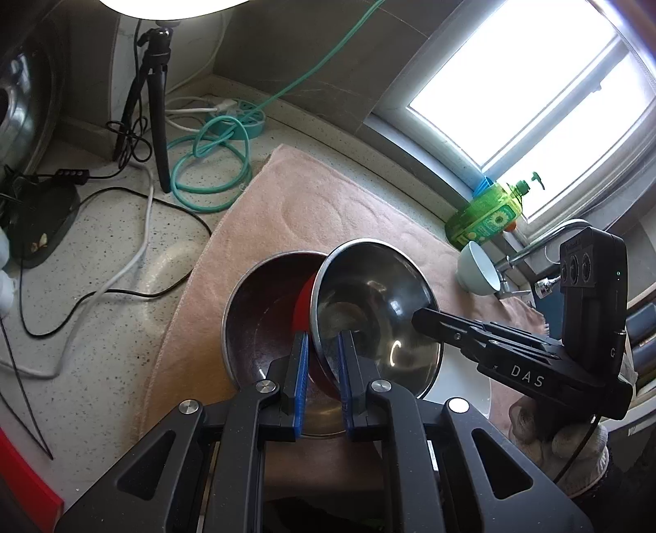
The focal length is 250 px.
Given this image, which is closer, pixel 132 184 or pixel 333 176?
pixel 132 184

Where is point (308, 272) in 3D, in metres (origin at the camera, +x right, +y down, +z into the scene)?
(-0.012, 0.000, 0.199)

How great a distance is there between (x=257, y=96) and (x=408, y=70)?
0.34 metres

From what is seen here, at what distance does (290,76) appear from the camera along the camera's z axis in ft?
1.26

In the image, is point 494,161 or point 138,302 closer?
point 138,302

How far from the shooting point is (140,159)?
0.866ft

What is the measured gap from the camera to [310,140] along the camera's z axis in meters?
0.47

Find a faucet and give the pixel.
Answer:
(545, 241)

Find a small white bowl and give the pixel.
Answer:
(479, 269)

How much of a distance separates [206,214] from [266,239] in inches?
3.65

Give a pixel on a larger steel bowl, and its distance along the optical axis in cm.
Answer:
(257, 324), 18.8 cm

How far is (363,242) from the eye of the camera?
159 mm

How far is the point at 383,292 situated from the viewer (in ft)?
0.61

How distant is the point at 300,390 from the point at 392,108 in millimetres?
629

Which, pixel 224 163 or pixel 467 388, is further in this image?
pixel 224 163

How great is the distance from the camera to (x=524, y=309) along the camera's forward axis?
55.6 cm

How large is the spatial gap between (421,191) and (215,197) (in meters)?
0.45

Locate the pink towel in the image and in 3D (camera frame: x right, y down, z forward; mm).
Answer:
[311, 213], at (-15, -76, 321)

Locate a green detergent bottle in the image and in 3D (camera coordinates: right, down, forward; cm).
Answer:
(488, 217), at (36.3, -12.0, 45.6)

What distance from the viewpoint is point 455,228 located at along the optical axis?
53.6cm

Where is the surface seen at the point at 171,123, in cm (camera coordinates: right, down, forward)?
(-21.4, -21.1, 26.3)

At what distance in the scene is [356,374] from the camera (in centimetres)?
8.5
